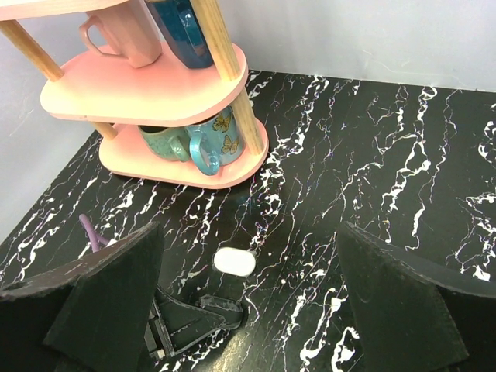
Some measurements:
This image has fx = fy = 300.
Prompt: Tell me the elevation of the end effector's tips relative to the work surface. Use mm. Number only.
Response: 323

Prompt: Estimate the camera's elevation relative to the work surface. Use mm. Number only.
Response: 455

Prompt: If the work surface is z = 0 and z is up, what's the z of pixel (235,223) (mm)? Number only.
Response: 0

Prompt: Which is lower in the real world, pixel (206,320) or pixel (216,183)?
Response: pixel (216,183)

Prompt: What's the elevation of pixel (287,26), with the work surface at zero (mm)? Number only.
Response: 114

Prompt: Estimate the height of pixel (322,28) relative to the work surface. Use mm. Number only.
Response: 111

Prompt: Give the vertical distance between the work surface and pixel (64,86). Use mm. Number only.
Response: 194

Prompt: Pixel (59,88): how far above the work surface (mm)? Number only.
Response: 194

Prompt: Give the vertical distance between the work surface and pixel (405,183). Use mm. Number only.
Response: 0

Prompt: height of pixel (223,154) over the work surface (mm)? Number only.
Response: 64

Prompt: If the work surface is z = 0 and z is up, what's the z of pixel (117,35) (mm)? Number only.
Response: 261

